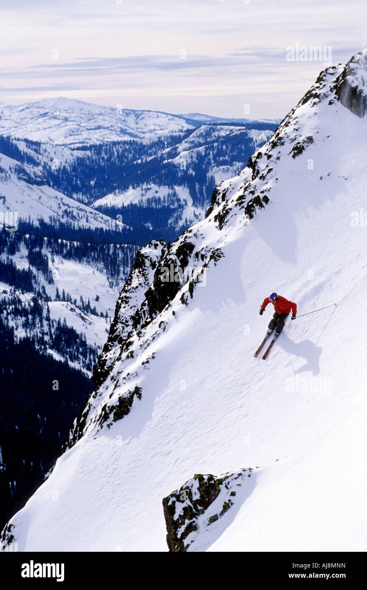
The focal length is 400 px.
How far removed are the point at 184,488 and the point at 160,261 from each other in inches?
1959

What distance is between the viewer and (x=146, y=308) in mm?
56469

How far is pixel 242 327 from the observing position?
34.2 m

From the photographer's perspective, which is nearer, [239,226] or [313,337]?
[313,337]

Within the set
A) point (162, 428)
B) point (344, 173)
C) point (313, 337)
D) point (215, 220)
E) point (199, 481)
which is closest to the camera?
point (199, 481)

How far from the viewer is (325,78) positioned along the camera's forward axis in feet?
160

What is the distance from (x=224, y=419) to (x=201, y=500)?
8600mm

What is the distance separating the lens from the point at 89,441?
3700cm

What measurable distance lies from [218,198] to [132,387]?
32.7 metres

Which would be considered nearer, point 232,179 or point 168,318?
point 168,318

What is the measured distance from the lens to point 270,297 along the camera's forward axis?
88.6 feet

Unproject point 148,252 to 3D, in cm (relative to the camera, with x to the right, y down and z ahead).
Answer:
(-622, -741, 7000)

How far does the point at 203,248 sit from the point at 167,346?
13.8m

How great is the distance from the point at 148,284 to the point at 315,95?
37.1m

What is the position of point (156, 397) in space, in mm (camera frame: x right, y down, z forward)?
(-2419, 9096, 35250)

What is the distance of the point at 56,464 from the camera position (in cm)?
4084

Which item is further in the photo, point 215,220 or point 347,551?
point 215,220

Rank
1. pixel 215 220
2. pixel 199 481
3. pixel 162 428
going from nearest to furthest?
pixel 199 481
pixel 162 428
pixel 215 220

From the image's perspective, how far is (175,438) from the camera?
3044 cm

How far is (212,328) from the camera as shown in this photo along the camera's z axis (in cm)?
3656

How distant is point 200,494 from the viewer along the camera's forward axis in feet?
65.5

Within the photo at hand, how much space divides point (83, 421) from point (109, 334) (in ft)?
63.1
